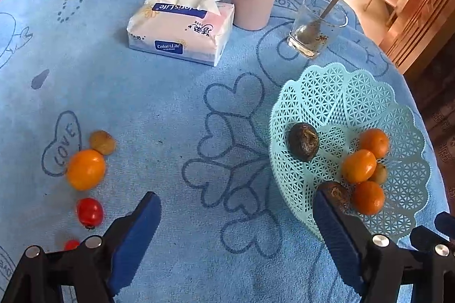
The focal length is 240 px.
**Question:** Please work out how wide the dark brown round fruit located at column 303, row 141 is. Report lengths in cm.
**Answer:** 3.3 centimetres

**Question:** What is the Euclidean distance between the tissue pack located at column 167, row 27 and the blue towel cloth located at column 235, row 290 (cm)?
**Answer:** 29.8 centimetres

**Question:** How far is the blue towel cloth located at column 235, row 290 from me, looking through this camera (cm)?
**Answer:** 18.8 centimetres

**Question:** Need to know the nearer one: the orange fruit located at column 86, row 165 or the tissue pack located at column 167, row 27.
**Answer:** the orange fruit

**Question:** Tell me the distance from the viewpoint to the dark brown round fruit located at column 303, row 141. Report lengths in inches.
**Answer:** 9.2 inches

